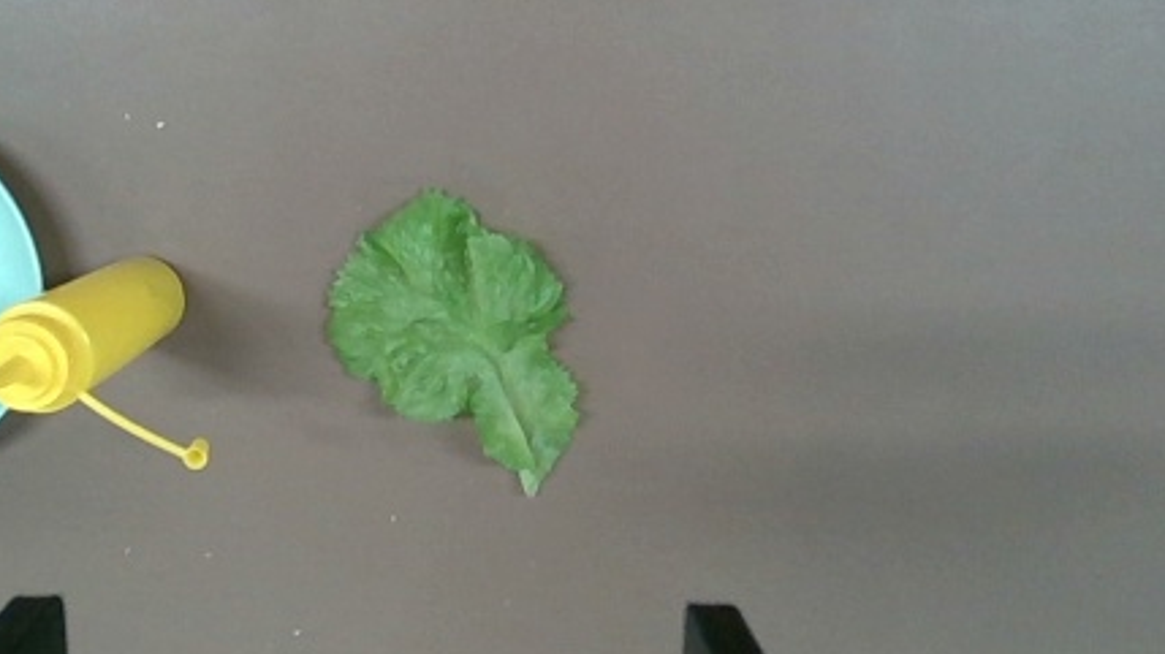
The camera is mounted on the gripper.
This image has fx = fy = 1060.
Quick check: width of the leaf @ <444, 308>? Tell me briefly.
I'd say 143 mm.
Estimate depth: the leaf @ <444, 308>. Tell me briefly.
Its depth is about 553 mm.
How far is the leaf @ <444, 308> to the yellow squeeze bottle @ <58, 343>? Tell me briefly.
They're about 203 mm apart.
